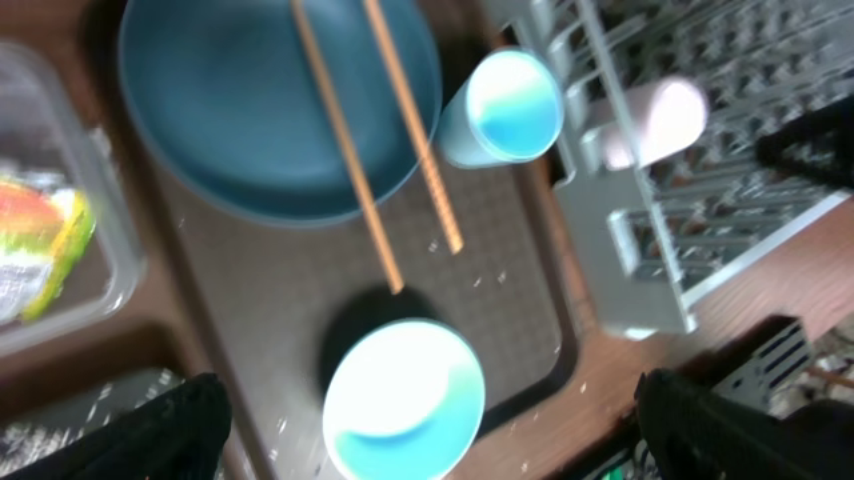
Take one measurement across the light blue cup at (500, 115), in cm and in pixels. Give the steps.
Real size ≈ 7.6 cm
Opposite edges: (463, 86), (545, 151)
Apparent size = √((545 − 463)² + (151 − 86)²) = 105 px
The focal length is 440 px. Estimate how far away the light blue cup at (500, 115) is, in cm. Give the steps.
Depth = focal length × real size ÷ apparent size = 440 × 7.6 ÷ 105 = 31.8 cm
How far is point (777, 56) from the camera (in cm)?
51.8
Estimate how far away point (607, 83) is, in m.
0.320
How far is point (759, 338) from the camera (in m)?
0.517
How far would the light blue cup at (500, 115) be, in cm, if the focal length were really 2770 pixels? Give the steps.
Depth = focal length × real size ÷ apparent size = 2770 × 7.6 ÷ 105 = 200.5 cm
